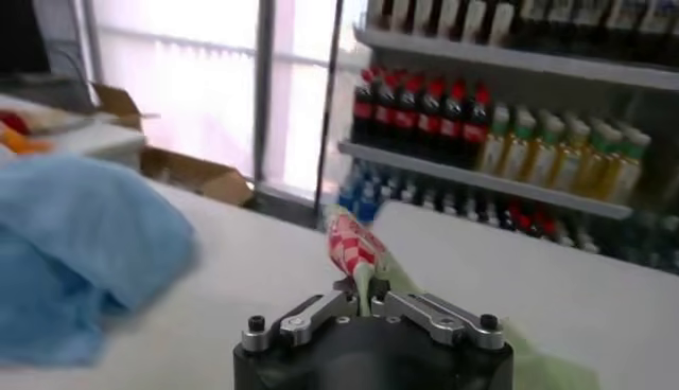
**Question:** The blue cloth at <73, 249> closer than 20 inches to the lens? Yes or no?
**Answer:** Yes

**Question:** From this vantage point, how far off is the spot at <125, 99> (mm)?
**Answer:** 2020 millimeters

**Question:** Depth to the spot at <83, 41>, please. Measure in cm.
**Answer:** 207.1 centimeters

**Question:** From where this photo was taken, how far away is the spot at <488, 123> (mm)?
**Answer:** 1035 millimeters

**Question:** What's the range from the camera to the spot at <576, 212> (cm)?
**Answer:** 121.4 centimeters

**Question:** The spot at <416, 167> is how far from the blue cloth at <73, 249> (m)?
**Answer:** 0.961 meters

